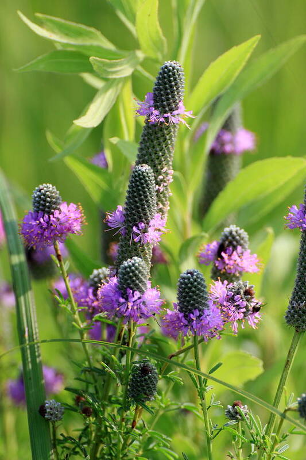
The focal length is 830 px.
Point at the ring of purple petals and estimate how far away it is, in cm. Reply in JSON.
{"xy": [160, 117], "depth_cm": 26.8}
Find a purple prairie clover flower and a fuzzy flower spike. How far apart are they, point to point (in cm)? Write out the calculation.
Purple prairie clover flower: pixel (128, 302), depth ≈ 25.3 cm
Fuzzy flower spike: pixel (192, 309), depth ≈ 25.8 cm
Offset in the image plane ≈ 2.0 cm
Depth offset = 25.8 - 25.3 = 0.5 cm
Straight-line distance = √(offset in the image plane² + depth offset²) = √(2.0² + 0.5²) = 2.1 cm
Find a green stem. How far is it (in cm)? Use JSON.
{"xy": [74, 311], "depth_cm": 28.4}
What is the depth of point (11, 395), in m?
0.395
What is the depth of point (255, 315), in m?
0.265
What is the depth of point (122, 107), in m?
0.355
